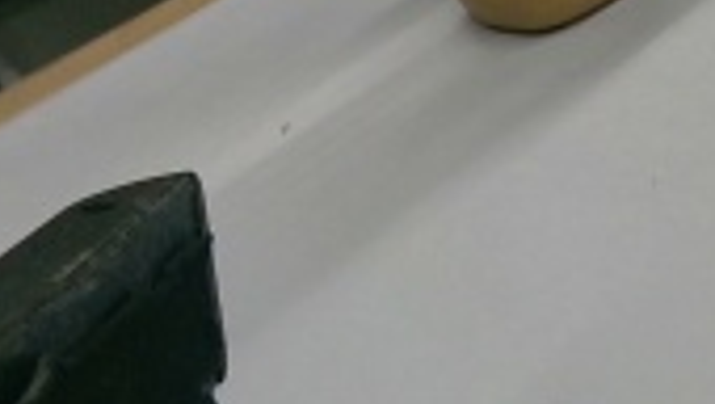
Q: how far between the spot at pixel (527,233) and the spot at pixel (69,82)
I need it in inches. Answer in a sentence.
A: The Euclidean distance from the spot at pixel (527,233) to the spot at pixel (69,82) measures 11.0 inches.
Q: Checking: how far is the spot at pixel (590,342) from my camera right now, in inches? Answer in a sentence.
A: The spot at pixel (590,342) lies at roughly 7.8 inches from the camera.
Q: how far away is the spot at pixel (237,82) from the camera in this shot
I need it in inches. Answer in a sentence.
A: From the lens, the spot at pixel (237,82) is about 15.1 inches away.
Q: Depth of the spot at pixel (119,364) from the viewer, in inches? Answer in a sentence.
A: The camera depth at the spot at pixel (119,364) is 3.3 inches.
